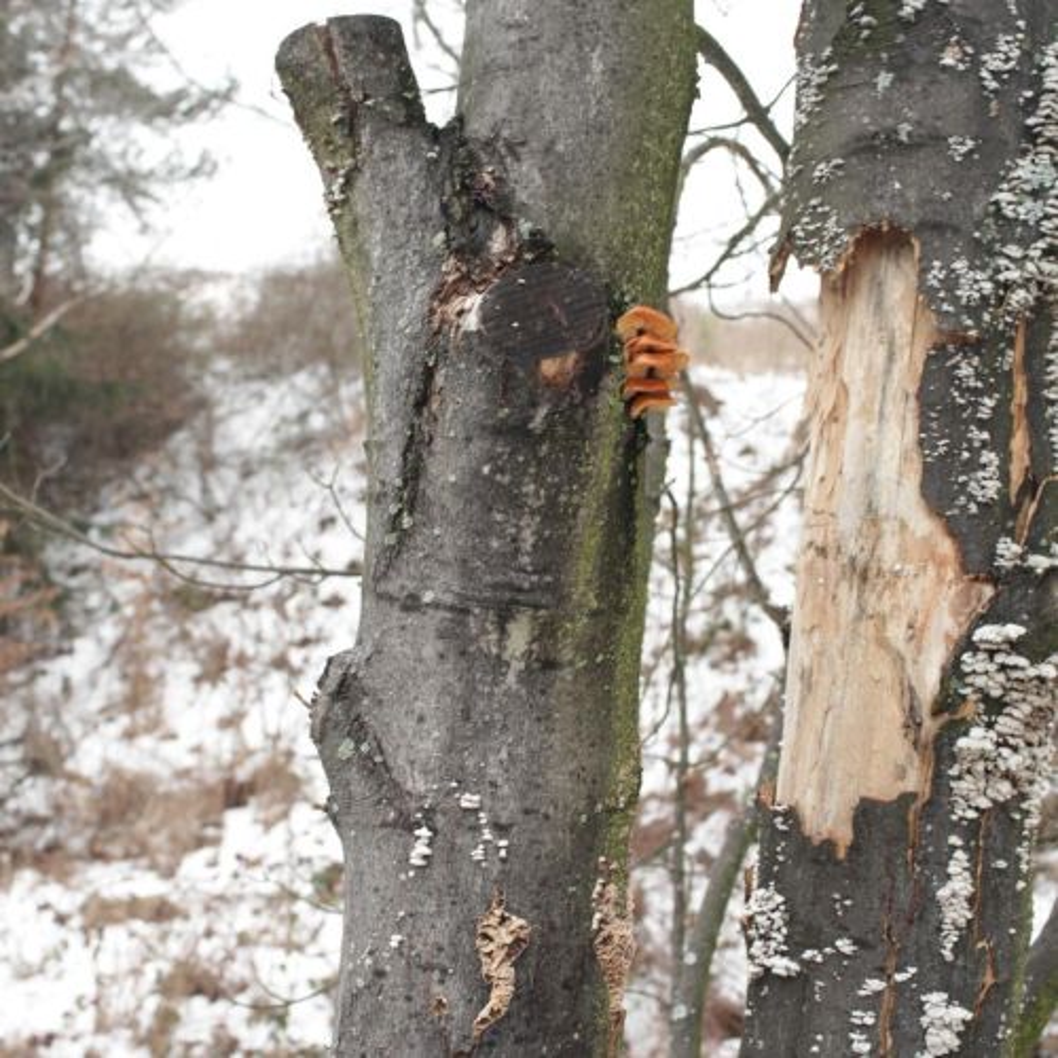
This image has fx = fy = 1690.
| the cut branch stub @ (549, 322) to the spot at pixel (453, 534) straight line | 0.19 meters |
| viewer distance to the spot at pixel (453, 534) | 1.38 meters |
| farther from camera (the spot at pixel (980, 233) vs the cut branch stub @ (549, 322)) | the spot at pixel (980, 233) |
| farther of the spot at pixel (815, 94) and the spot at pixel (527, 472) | the spot at pixel (815, 94) |
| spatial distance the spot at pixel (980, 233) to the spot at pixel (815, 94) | 0.23 meters |
